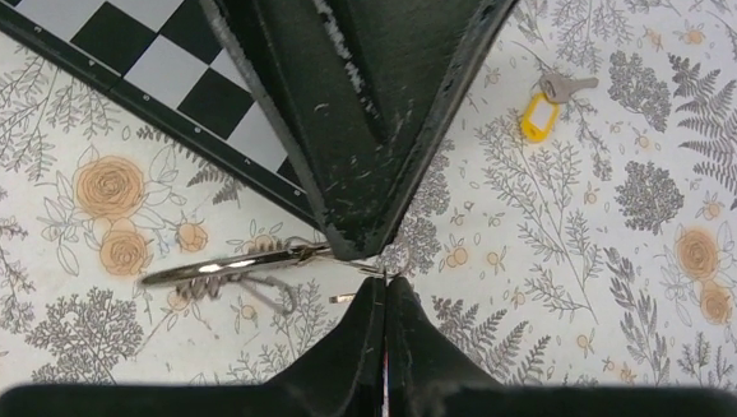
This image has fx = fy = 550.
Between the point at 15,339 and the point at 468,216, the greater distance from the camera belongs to the point at 468,216.
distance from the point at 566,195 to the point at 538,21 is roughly 14.4 cm
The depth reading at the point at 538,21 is 43.9 cm.
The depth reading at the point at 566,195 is 40.9 cm.
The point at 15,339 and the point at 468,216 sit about 28.7 cm from each other.
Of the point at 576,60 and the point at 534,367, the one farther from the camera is the point at 576,60.
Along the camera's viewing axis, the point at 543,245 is 39.5 cm out.
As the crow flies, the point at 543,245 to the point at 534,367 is 8.7 cm.
